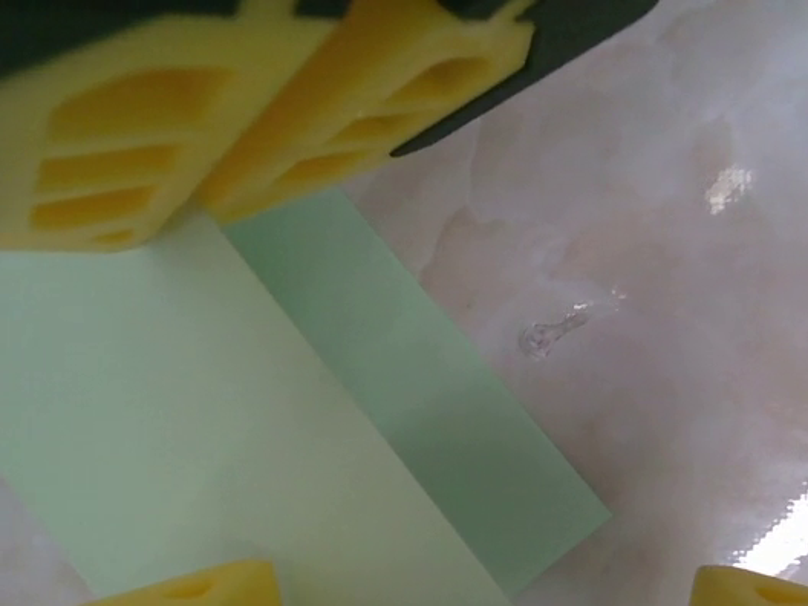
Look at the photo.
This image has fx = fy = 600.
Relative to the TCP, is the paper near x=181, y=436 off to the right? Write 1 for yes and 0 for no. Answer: 0
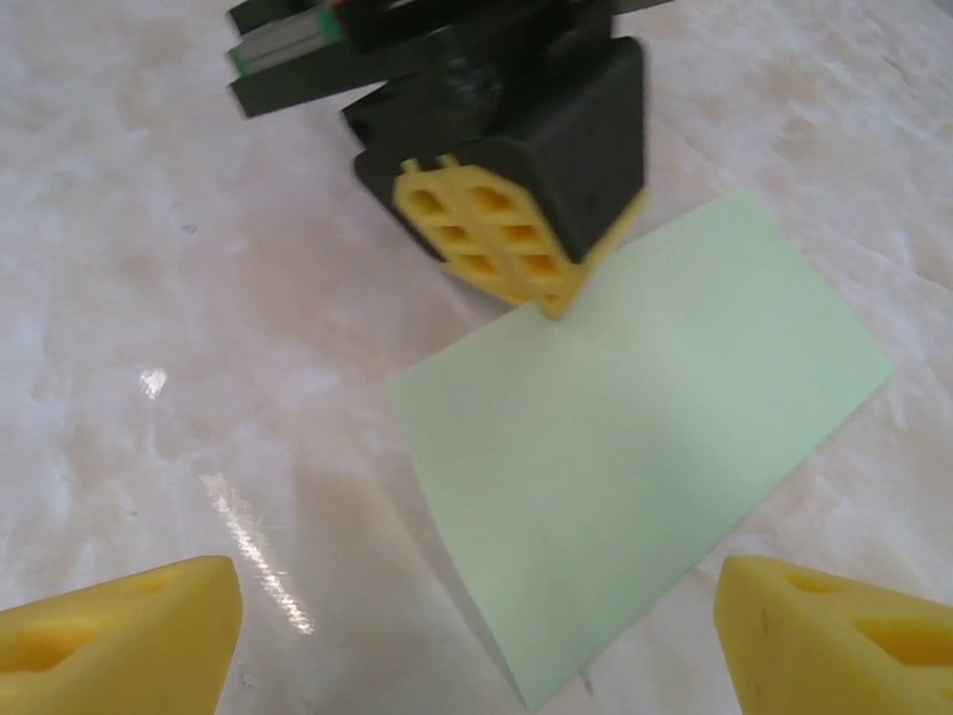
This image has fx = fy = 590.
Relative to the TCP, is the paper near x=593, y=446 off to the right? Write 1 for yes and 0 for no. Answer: 1
